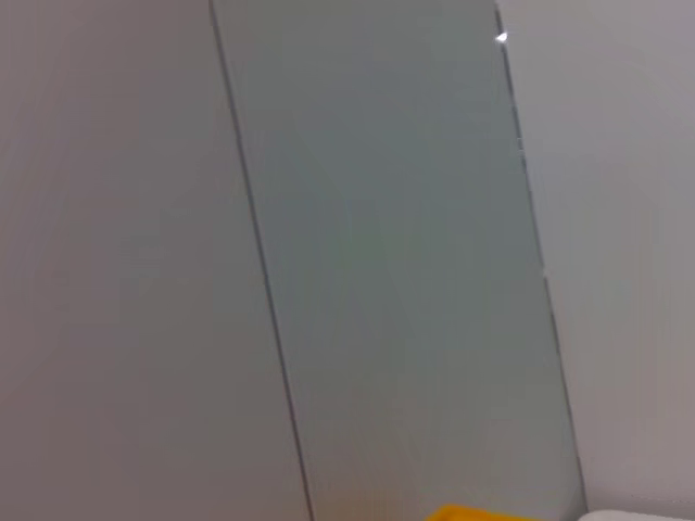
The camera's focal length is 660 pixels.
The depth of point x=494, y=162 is 67 centimeters.
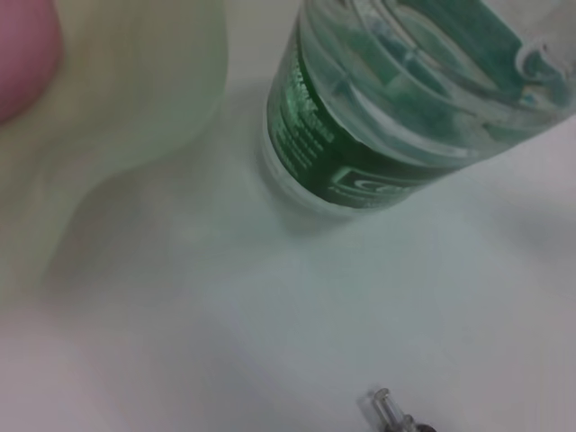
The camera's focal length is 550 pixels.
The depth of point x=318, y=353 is 19 centimeters.
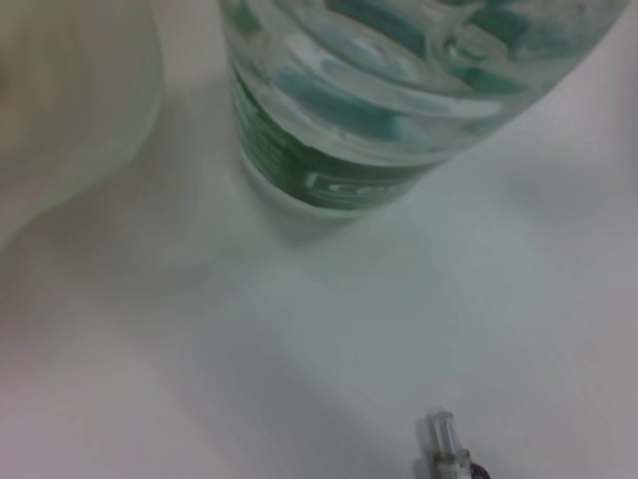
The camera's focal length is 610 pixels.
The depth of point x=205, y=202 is 19 centimeters.
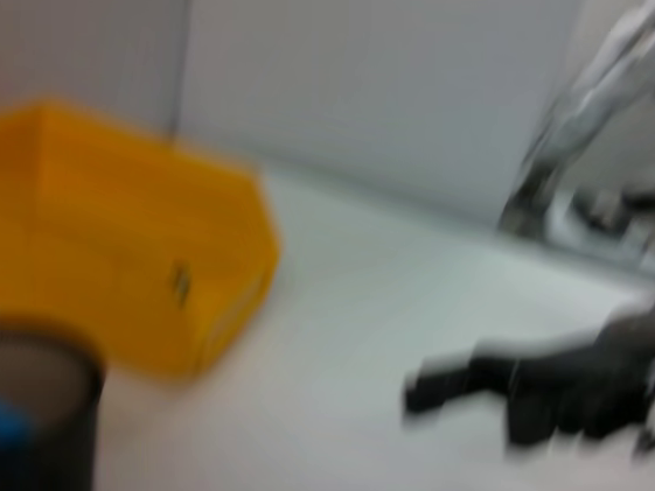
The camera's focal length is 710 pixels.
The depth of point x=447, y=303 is 57 centimeters.
